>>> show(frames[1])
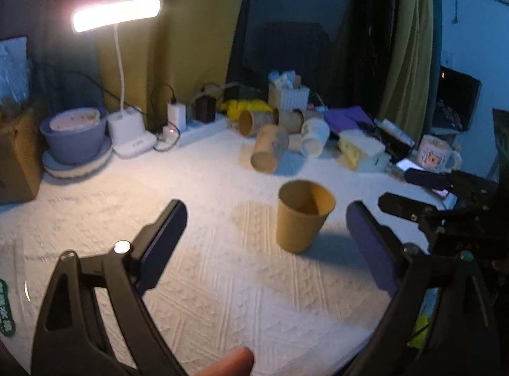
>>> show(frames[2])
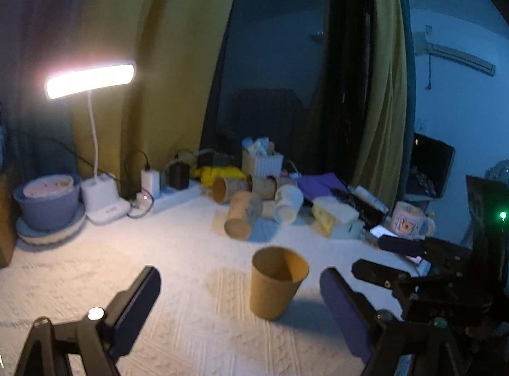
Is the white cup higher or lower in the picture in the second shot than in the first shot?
Lower.
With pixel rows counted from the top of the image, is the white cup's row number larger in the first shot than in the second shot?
No.
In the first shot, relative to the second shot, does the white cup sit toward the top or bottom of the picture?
Top.
